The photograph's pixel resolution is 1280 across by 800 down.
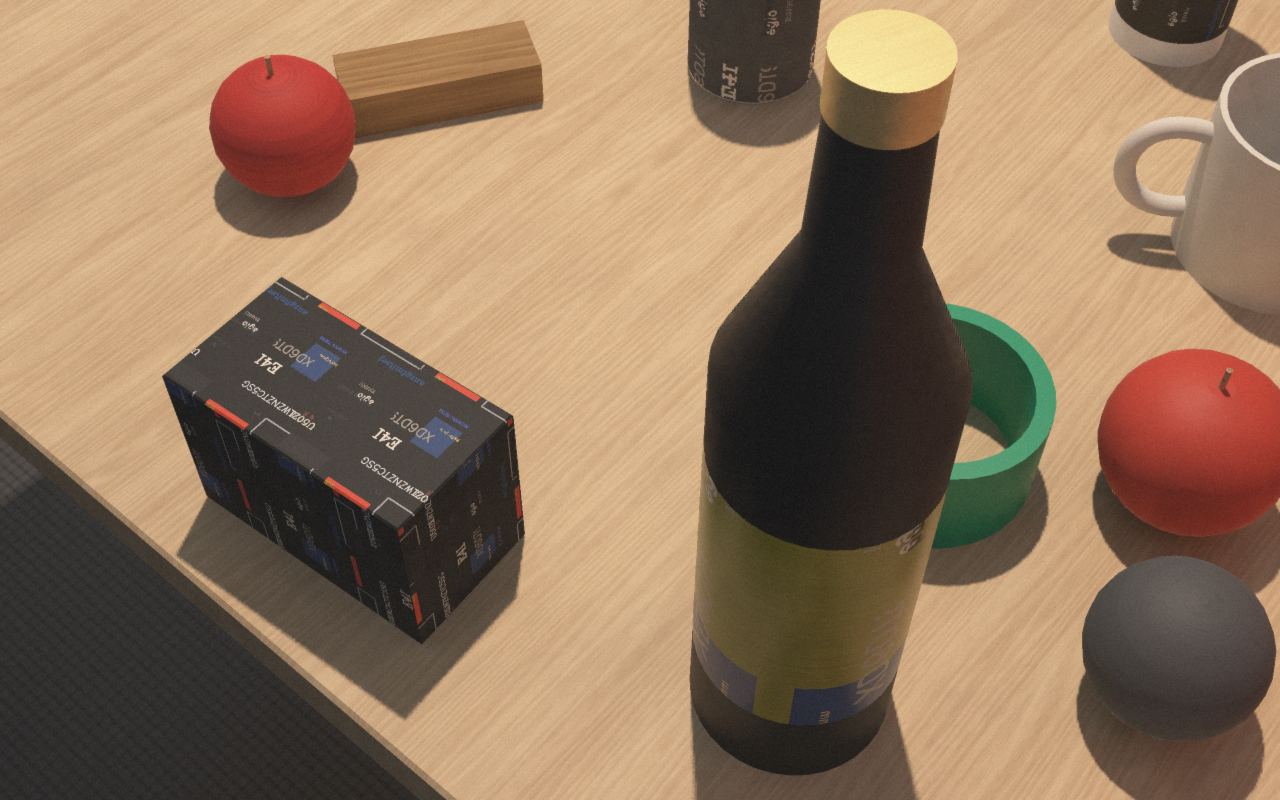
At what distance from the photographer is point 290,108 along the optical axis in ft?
2.325

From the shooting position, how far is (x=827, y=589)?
1.527 ft

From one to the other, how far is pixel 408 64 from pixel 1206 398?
0.419m

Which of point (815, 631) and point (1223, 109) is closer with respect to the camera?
point (815, 631)

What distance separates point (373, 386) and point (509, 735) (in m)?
0.140

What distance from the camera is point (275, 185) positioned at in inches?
28.54

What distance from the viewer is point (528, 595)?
614 mm

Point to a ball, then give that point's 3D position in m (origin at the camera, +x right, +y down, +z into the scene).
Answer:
[1178, 649], at (0.185, 0.086, 0.530)

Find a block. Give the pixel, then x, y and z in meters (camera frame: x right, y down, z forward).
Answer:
(441,78), at (-0.099, -0.161, 0.773)

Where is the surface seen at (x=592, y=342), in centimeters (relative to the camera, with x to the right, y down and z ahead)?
(-2.1, -2.6, 69.7)

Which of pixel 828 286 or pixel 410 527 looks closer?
pixel 828 286

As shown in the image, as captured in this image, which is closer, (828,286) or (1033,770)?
(828,286)

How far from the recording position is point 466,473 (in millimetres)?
560

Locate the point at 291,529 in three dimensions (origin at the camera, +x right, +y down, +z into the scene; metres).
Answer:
(-0.136, 0.051, 0.604)

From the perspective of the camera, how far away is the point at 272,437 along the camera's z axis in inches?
22.14

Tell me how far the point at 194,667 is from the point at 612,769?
0.802 m

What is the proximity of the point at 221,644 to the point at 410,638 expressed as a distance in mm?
748

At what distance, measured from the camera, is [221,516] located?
637 mm

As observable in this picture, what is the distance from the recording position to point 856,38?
0.357 m
